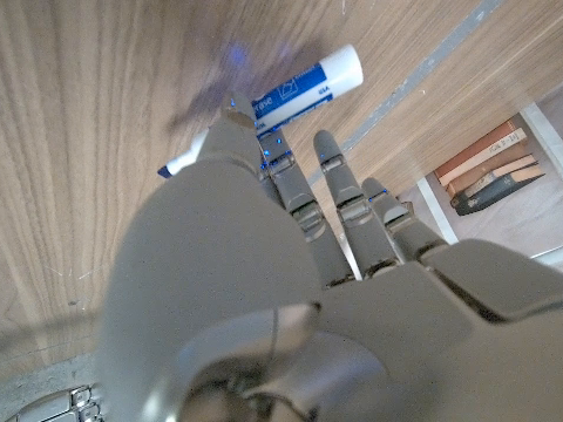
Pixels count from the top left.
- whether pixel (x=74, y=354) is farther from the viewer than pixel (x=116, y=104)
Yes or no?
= yes
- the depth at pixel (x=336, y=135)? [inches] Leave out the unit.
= 9.4
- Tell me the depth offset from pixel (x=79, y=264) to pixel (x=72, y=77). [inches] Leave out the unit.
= -6.1
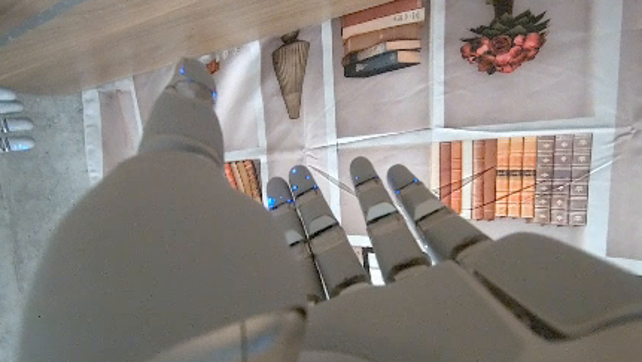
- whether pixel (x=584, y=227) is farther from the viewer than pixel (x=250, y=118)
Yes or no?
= no
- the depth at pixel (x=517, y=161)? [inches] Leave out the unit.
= 17.7
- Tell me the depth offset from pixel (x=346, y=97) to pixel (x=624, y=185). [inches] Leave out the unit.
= -6.1
